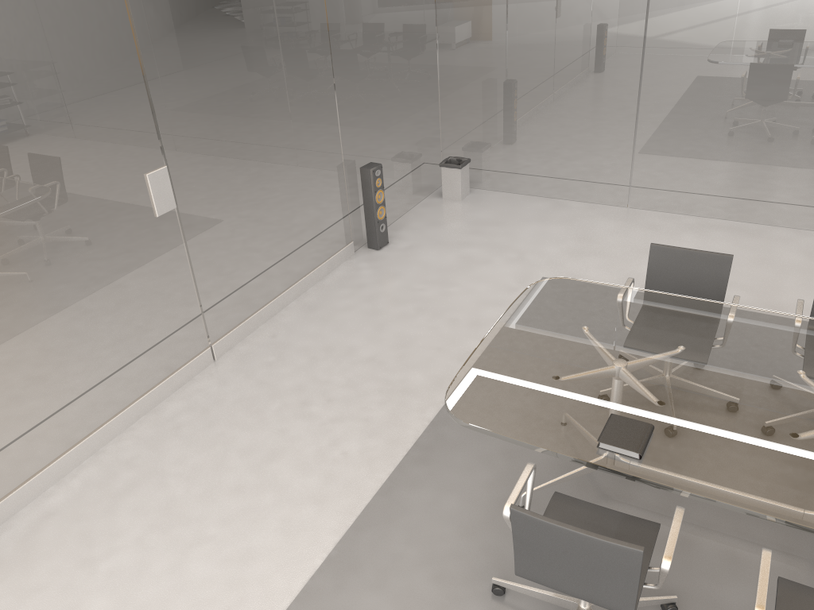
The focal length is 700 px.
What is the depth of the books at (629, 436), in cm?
261.4
